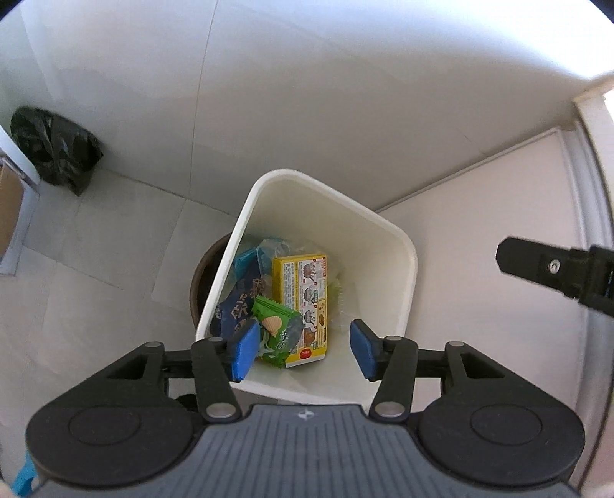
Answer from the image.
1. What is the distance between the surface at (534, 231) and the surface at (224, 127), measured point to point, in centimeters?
42.4 centimeters
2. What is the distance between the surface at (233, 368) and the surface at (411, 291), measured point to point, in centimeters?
27.3 centimeters
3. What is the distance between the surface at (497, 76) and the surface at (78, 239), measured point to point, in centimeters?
93.7 centimeters
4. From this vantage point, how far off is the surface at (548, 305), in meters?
Roughly 0.175 meters.
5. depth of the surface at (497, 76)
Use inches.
7.2 inches from the camera.
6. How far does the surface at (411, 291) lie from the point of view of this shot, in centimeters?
It's about 32.2 centimeters away.
